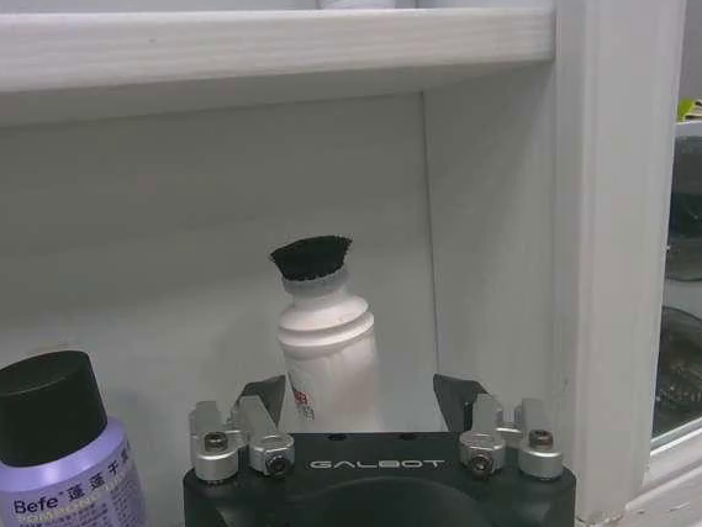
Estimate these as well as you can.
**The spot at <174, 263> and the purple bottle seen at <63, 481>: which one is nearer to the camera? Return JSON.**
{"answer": "purple bottle seen at <63, 481>"}

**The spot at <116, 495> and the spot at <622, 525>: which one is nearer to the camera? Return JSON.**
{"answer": "spot at <116, 495>"}

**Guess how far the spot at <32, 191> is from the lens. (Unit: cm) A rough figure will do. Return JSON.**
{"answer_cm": 20}

